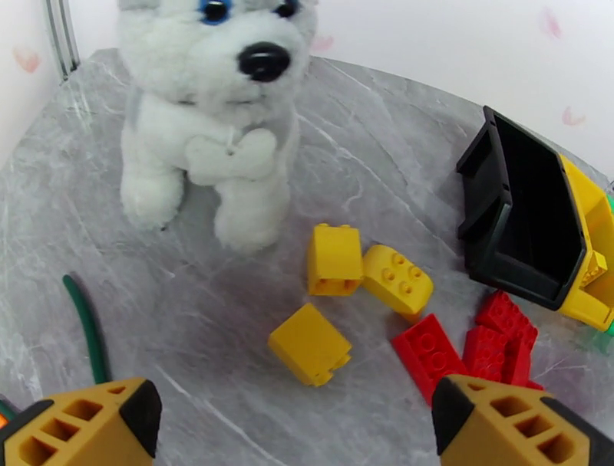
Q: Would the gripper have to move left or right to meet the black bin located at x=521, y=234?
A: The answer is right.
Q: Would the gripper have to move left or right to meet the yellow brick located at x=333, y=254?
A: The answer is right.
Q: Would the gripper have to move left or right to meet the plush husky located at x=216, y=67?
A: The answer is left.
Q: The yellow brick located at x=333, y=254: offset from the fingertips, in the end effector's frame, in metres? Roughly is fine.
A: You'd move 0.02m right, 0.02m down and 0.13m forward.
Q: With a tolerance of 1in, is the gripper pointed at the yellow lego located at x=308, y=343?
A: nope
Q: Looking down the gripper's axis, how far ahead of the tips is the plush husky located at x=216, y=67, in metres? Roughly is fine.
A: Around 0.07m forward.
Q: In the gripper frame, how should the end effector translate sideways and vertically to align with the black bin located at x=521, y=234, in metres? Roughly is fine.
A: Move the gripper 0.25m right and 0.04m down.
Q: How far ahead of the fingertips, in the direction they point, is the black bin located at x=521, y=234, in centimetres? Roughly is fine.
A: 20cm forward.
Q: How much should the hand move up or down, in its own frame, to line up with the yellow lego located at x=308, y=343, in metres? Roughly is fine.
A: It's 0.05m down.
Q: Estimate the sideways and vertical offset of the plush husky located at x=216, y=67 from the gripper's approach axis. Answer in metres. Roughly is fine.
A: Go 0.03m left and 0.09m up.
